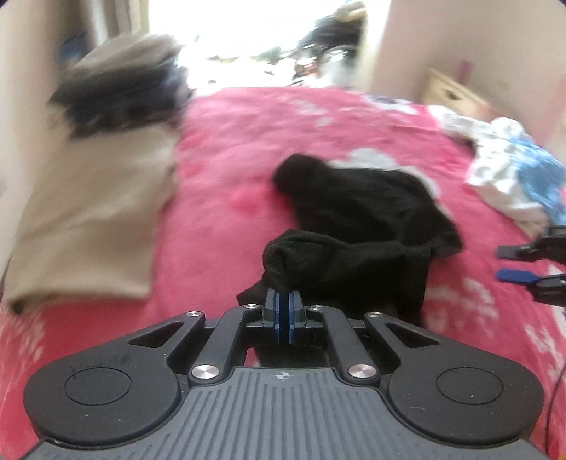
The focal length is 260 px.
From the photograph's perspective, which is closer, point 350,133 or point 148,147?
point 148,147

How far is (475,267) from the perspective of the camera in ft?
1.028

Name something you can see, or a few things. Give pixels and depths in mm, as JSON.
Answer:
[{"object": "pink flowered bedspread", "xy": [219, 197], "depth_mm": 356}, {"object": "crumpled black garment", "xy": [364, 226], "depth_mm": 310}]

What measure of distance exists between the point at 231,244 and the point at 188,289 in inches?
2.97

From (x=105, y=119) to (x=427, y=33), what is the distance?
5.651 ft

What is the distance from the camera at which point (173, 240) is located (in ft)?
0.979

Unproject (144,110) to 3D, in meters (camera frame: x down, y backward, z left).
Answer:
(-0.204, -0.356, 0.230)

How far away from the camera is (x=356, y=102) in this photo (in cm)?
64.9

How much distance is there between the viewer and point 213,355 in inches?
2.69

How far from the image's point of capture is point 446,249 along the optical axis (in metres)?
0.287

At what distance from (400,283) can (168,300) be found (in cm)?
22.5

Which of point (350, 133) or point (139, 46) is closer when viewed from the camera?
point (139, 46)

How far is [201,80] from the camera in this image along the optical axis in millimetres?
1839

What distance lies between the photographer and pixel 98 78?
29.4cm

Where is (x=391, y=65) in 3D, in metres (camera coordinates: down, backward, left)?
(-0.999, -1.247, -0.626)

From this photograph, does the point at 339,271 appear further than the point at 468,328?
No

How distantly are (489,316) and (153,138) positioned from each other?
20.82 inches

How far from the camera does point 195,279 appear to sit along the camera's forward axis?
267mm
